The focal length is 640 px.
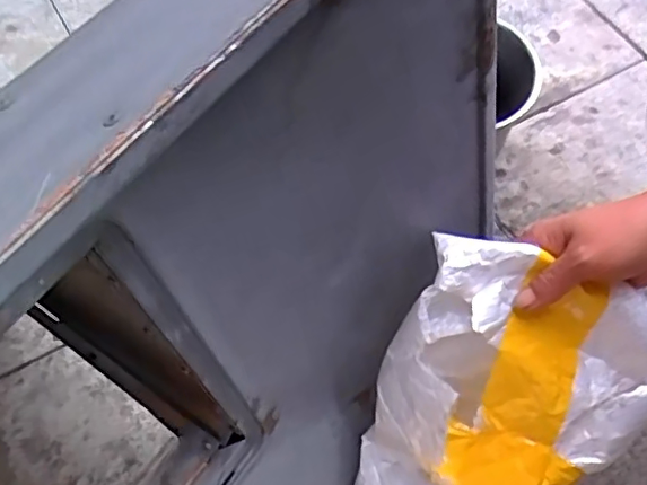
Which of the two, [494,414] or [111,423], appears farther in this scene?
[111,423]

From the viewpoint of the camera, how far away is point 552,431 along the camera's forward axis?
0.43 m

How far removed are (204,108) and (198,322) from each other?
0.481 feet

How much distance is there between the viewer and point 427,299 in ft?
1.38

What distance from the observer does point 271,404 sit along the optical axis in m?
0.44

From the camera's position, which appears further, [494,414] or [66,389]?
[66,389]

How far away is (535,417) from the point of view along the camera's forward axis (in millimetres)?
430

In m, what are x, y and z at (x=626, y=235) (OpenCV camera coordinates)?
(0.186, -0.004, 0.395)

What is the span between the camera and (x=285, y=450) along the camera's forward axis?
0.48 m

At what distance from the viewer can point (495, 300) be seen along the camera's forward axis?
424 mm

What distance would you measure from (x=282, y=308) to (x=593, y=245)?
19.7 centimetres

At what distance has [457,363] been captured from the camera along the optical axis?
0.45 metres

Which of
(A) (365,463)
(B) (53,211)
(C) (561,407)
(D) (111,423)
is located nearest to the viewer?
(B) (53,211)

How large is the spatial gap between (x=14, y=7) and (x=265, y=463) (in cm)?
79.5

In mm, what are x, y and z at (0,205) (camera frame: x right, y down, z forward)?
(-101, -11, 198)

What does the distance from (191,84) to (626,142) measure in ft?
2.19

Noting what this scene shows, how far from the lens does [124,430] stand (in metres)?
0.58

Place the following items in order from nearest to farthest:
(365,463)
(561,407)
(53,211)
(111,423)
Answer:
(53,211), (561,407), (365,463), (111,423)

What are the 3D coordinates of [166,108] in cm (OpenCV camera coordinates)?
(-5.1, -4.3, 20.6)

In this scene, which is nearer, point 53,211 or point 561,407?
point 53,211

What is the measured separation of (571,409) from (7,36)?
0.84 m

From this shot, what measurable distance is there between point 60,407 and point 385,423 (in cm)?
33.1

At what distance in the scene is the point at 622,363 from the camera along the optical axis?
431 mm
